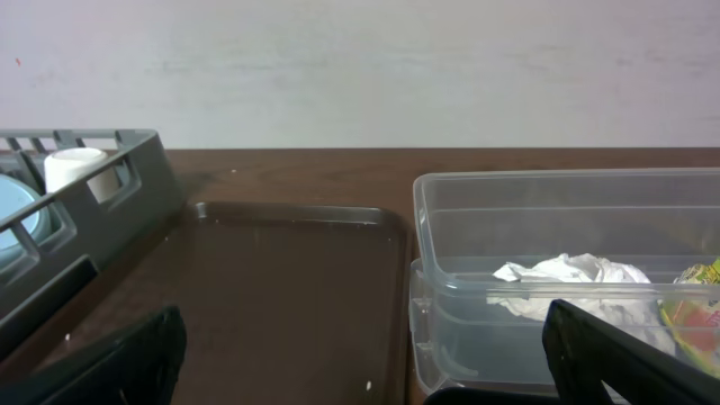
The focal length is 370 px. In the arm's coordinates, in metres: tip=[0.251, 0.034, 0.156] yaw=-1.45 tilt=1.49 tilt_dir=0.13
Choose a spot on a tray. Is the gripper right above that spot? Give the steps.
Tray: at (294, 294)
Going straight down, the gripper lands: below the image
Offset right in the image ≈ -0.072 m
Offset up in the image ≈ 0.182 m
Image right, in the arm's axes = (cos(yaw), sin(yaw)) = (cos(-1.45), sin(-1.45)) = (0.121, -0.993)
Image up, in the arm's axes = (-sin(yaw), cos(yaw)) = (0.993, 0.121)
Move = offset right × image right + offset up × image up = -0.072 × (0.121, -0.993) + 0.182 × (0.993, 0.121) = (0.172, 0.094) m
Target = tip + move = (0.251, 0.034) + (0.172, 0.094) = (0.423, 0.128) m
Distance to move = √(0.172² + 0.094²) = 0.196 m
Lined up (within 0.02 m)? 0.196 ≥ 0.02, so no
